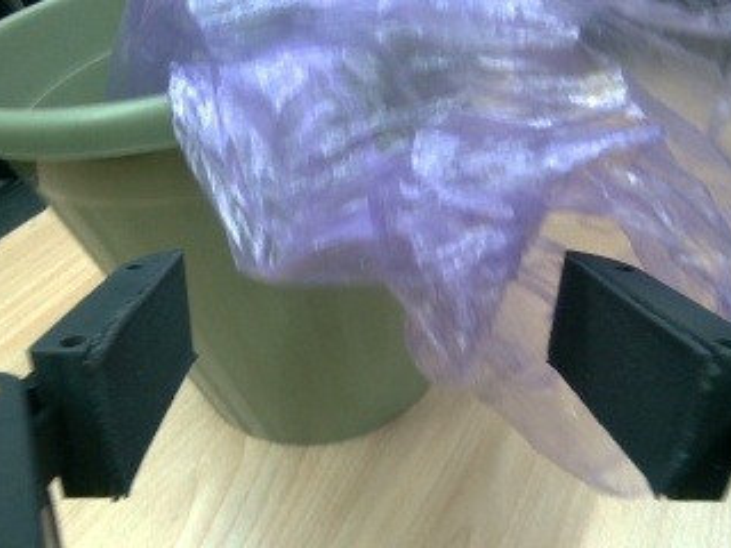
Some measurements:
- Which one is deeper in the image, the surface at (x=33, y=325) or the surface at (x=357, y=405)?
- The surface at (x=33, y=325)
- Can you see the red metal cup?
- No
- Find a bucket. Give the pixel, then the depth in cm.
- (x=247, y=352), 20 centimeters
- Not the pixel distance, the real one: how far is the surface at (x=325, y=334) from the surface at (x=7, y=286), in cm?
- 34 centimeters
